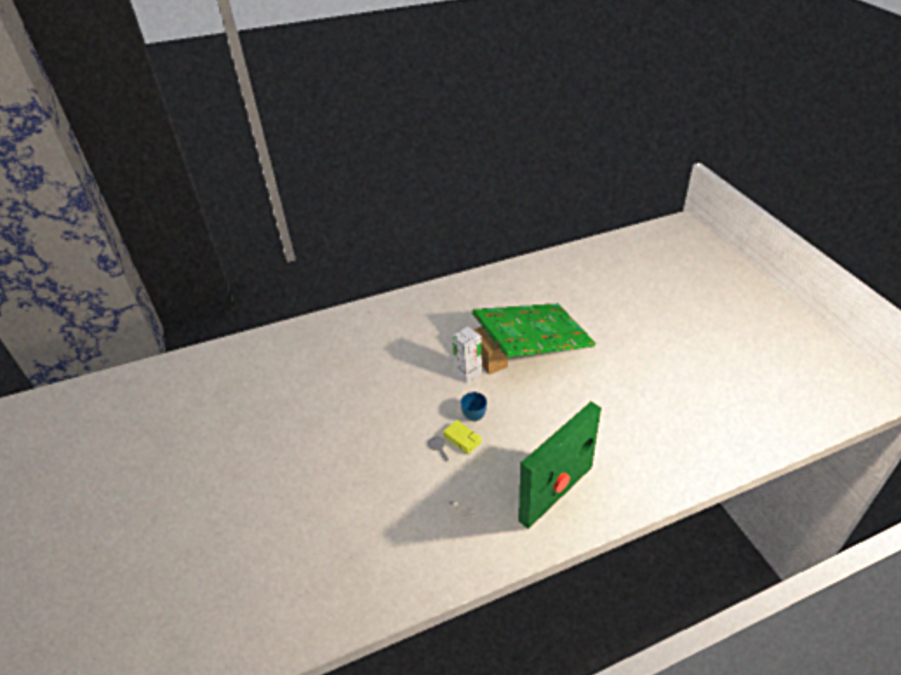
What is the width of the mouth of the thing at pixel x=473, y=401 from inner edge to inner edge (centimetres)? 4.4 centimetres.
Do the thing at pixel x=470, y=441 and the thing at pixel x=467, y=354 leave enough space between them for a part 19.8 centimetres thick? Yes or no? No.
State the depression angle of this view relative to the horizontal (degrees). 43 degrees.
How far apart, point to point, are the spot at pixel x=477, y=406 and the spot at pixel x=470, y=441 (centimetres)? 8.9 centimetres.
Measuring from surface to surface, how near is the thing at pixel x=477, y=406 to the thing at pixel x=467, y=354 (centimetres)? 5.1 centimetres.
